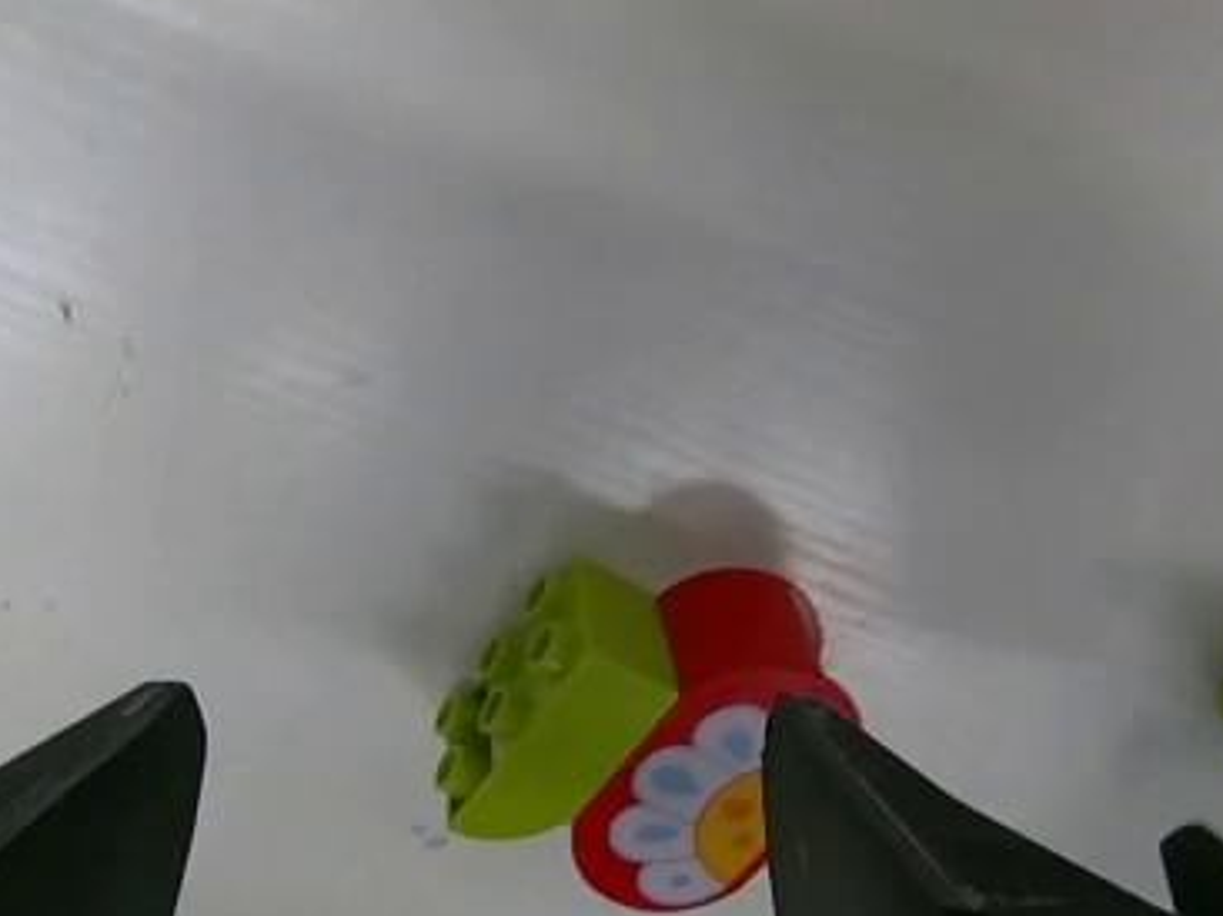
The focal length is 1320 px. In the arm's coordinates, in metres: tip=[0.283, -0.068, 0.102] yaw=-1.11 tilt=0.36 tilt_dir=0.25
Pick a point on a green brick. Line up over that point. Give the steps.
Green brick: pixel (573, 690)
Going straight down, the gripper lands at: (445, 399)
Error right in the picture: about 0.019 m
Error up in the picture: about -0.042 m
Picture right, in the arm's axes = (cos(yaw), sin(yaw)) = (cos(-1.11), sin(-1.11)) = (0.445, -0.896)
Picture up, in the arm's axes = (-sin(yaw), cos(yaw)) = (0.896, 0.445)
Move = error right * picture right + error up * picture up = 0.019 * (0.445, -0.896) + (-0.042) * (0.896, 0.445) = (-0.029, -0.036) m
New position = tip + move = (0.283, -0.068) + (-0.029, -0.036) = (0.254, -0.104) m
Distance to move = sqrt((-0.029)^2 + (-0.036)^2) = 0.046 m
Already lined up (within 0.02 m)? 0.046 >= 0.02, so no
